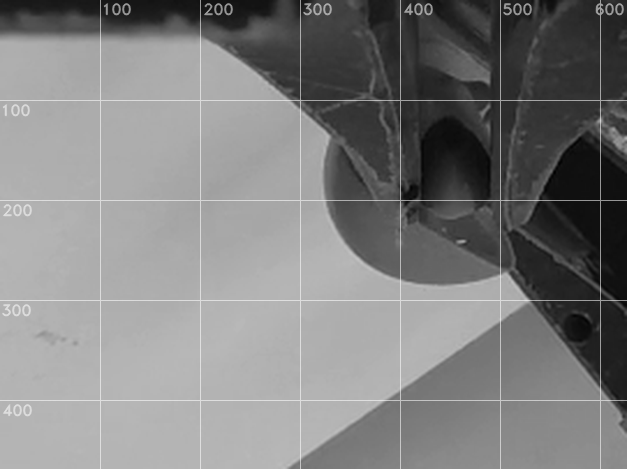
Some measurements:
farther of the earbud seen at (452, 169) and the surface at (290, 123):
the surface at (290, 123)
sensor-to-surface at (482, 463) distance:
0.760m
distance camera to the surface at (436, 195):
0.135m
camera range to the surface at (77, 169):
0.550m
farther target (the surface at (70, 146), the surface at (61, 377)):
the surface at (61, 377)
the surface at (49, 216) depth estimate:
0.565m
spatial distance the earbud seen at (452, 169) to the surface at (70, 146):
0.437m
